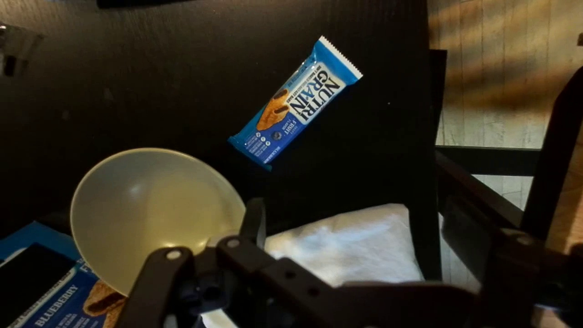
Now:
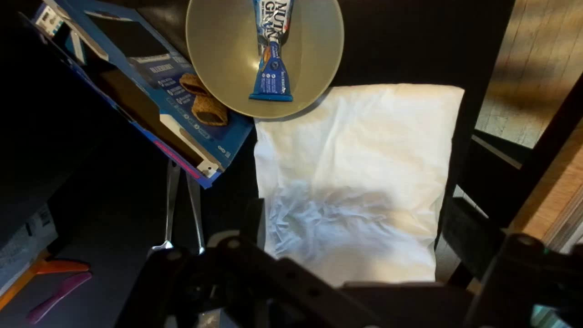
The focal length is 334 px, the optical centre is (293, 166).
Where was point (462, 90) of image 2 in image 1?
[405, 209]
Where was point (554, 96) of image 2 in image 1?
[547, 85]
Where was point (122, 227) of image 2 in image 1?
out of view
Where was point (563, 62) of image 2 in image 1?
[542, 50]
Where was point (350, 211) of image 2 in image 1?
out of view
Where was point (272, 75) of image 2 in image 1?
hidden
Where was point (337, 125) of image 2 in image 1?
hidden
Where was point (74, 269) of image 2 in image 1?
out of view
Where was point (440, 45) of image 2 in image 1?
[365, 165]
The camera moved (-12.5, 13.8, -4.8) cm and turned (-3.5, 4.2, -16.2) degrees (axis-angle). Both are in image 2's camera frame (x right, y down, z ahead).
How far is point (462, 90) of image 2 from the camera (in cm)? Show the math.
Same point in image 1: (405, 209)
Lens distortion: small
With the camera's turn undone = (405, 209) rotated by (3.5, -4.2, 16.2) degrees = (365, 213)
Parallax in y = 213 - 90 = 123 px
Pixels from centre = 213 - 166 = 47 px
Depth = (focal length * move down - pixels from centre * move ahead) / parallax = (334 * 13.8 - 47 * (-4.8)) / 123 = (4609.2 - (-225.6)) / 123 = 4834.8 / 123 = 39.3 cm
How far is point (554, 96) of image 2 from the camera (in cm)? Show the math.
Same point in image 1: (547, 85)
Lens distortion: small
With the camera's turn undone = (547, 85) rotated by (3.5, -4.2, 16.2) degrees = (527, 136)
Parallax in y = 136 - 96 = 40 px
Pixels from centre = 136 - 166 = -30 px
Depth = (focal length * move down - pixels from centre * move ahead) / parallax = (334 * 13.8 - (-30) * (-4.8)) / 40 = (4609.2 - 144) / 40 = 4465.2 / 40 = 111.6 cm
